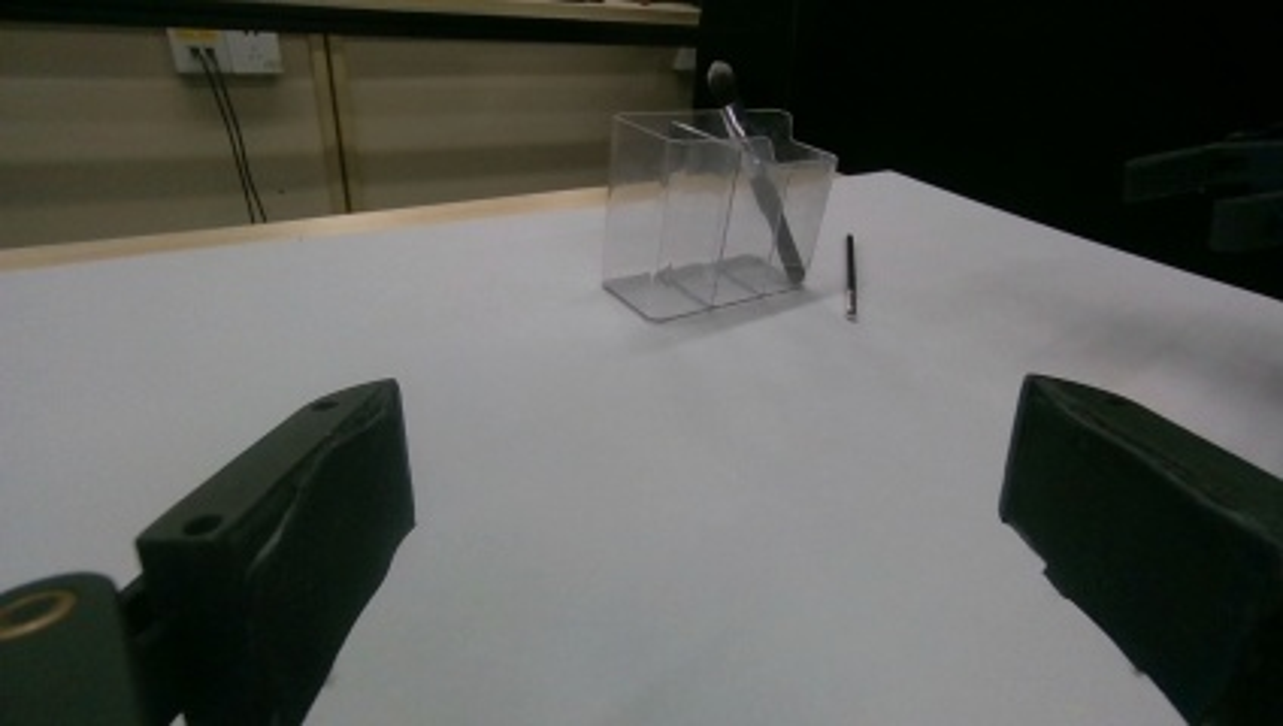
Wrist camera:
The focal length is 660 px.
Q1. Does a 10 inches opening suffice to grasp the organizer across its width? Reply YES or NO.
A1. YES

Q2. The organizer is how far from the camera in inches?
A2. about 13.6 inches

